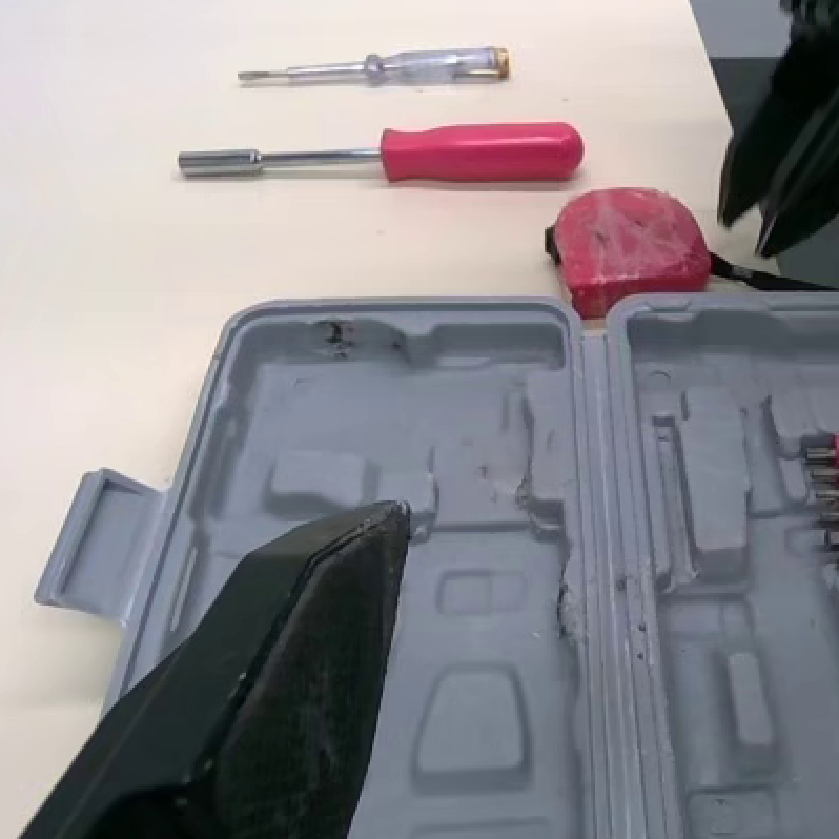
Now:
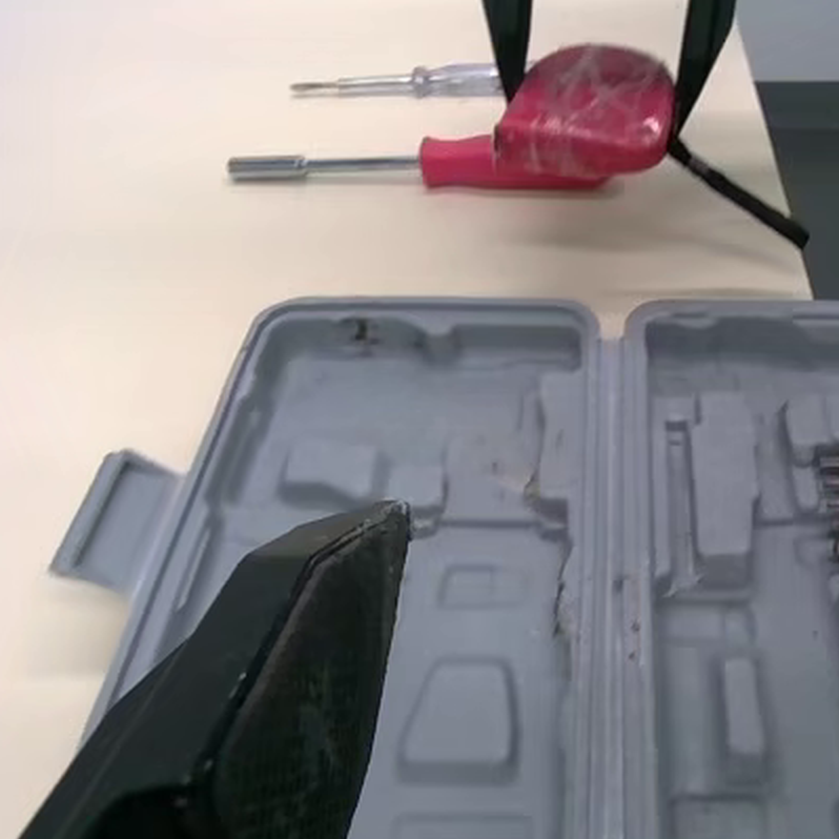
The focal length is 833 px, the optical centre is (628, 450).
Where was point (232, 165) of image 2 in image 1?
[182, 160]
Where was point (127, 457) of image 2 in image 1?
[106, 476]
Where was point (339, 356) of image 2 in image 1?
[314, 360]
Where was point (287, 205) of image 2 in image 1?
[243, 201]
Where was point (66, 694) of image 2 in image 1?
[54, 724]
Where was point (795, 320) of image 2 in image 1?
[773, 312]
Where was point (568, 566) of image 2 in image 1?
[569, 568]
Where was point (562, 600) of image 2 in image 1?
[565, 602]
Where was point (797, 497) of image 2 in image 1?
[786, 488]
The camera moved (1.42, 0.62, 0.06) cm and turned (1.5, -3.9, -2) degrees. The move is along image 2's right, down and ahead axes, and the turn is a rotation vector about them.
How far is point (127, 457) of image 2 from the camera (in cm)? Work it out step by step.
In image 1: (106, 476)
Lens distortion: small
Without the rotation = (106, 476) rotated by (-1.5, 3.9, 2) degrees = (181, 480)
Parallax in x = 181 - 127 = 54 px
Pixels from centre = 181 - 628 = -447 px
Depth = (focal length * move right - pixels from centre * move ahead) / parallax = (833 * 1.42 - (-447) * 0.06) / 54 = (1182.86 - (-26.82)) / 54 = 1209.68 / 54 = 22.4 cm
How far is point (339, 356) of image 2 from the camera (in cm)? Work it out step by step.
In image 1: (314, 360)
Lens distortion: small
Without the rotation = (314, 360) rotated by (-1.5, 3.9, 2) degrees = (381, 374)
Parallax in x = 381 - 339 = 42 px
Pixels from centre = 381 - 628 = -247 px
Depth = (focal length * move right - pixels from centre * move ahead) / parallax = (833 * 1.42 - (-247) * 0.06) / 42 = (1182.86 - (-14.82)) / 42 = 1197.68 / 42 = 28.5 cm
